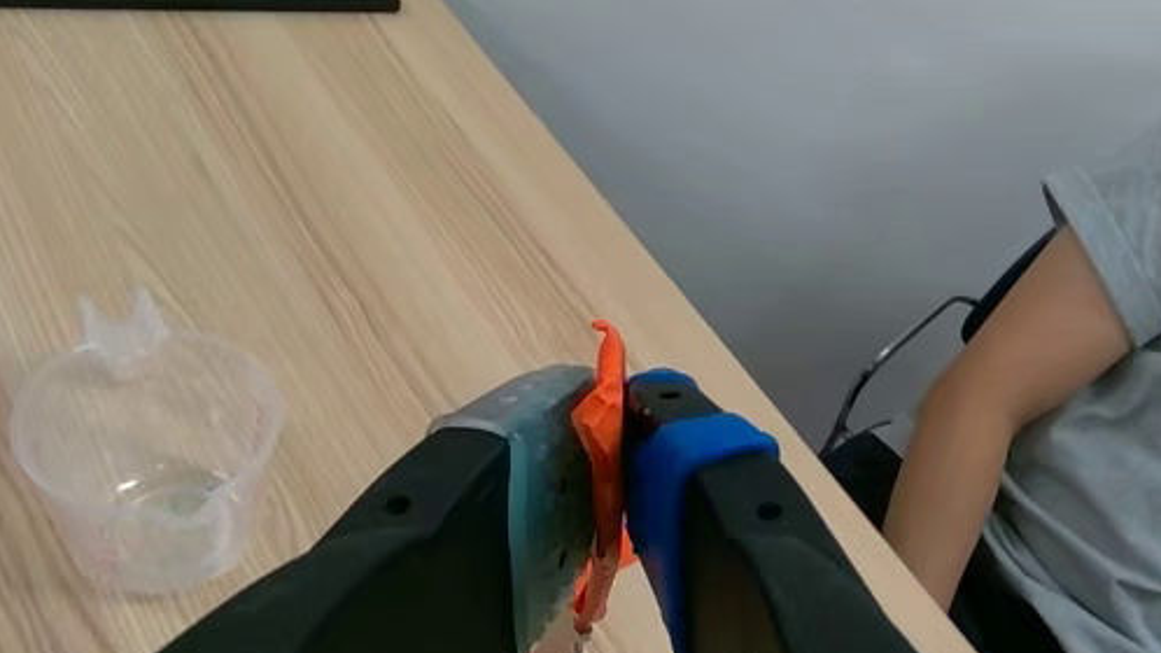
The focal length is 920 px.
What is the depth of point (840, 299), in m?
1.10
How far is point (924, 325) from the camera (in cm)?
98.7
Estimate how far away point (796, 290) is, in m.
1.09
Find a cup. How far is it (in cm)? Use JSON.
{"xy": [143, 430], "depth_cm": 44.1}
